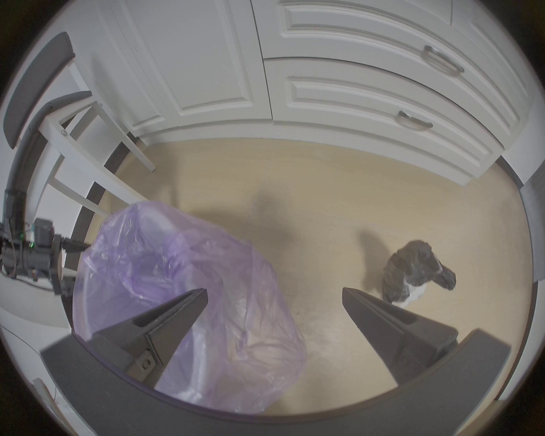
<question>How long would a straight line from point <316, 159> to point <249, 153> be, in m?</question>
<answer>0.222 m.</answer>
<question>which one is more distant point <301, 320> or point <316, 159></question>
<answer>Point <316, 159>.</answer>
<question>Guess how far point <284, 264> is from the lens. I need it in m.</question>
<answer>0.320 m.</answer>
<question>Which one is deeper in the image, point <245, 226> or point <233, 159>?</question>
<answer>Point <233, 159>.</answer>
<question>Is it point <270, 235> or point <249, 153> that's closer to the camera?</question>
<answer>Point <270, 235>.</answer>
